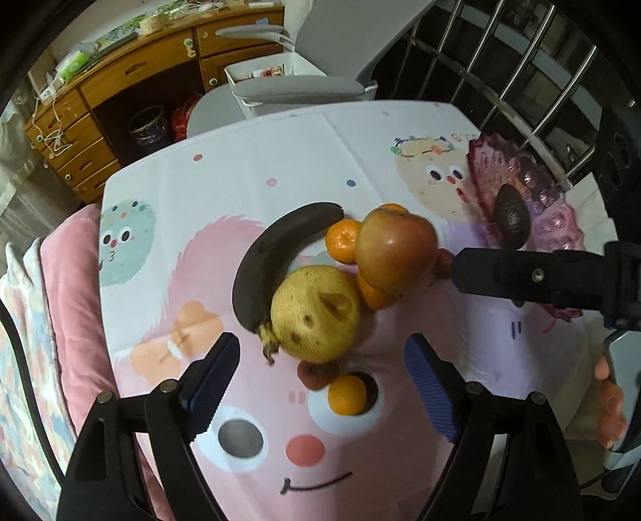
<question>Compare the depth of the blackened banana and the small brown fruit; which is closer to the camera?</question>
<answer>the small brown fruit</answer>
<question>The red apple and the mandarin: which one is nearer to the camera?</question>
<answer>the red apple</answer>
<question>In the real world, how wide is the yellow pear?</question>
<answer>65 mm</answer>
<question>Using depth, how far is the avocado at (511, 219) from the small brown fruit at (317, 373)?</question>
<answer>271 mm</answer>
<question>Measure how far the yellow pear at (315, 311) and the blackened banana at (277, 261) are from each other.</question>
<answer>70 mm</answer>
